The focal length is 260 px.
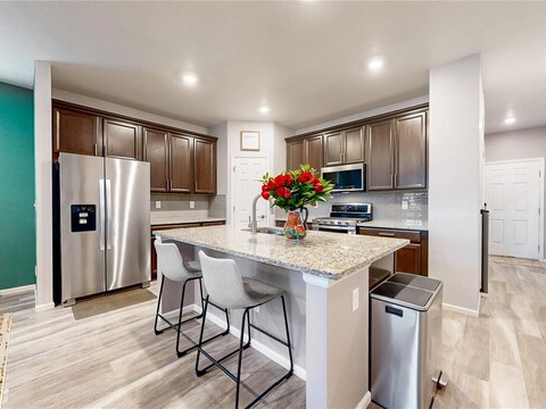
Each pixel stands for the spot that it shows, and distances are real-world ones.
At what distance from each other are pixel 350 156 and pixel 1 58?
4.21m

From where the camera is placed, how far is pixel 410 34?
218 cm

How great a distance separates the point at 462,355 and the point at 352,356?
4.06 ft

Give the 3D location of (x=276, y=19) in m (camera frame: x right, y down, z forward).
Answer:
(0.04, -1.49, 2.08)

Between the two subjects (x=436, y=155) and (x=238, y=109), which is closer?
(x=436, y=155)

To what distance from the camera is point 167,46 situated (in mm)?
2491

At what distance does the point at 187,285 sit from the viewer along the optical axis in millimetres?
2815

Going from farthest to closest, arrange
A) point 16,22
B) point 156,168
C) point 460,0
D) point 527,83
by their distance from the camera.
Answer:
point 156,168 > point 527,83 > point 16,22 > point 460,0

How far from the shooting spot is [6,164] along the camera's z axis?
337cm

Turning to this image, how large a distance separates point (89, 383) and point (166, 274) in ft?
2.59

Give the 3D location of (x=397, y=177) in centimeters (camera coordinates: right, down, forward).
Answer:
(173, -37, 345)

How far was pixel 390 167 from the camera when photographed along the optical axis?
138 inches

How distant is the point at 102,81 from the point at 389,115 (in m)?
3.70

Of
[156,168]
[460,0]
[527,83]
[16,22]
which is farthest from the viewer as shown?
[156,168]

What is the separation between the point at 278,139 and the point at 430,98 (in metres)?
2.70

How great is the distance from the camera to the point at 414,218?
3689 mm

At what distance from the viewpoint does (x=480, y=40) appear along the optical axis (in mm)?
2195

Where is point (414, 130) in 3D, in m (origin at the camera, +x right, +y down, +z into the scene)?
(1.86, -0.97, 3.26)

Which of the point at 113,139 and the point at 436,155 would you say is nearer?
the point at 436,155

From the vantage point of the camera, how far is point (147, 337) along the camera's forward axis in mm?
2292

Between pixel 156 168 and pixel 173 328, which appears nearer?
pixel 173 328

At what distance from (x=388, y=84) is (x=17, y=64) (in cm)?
413

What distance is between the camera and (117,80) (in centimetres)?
321
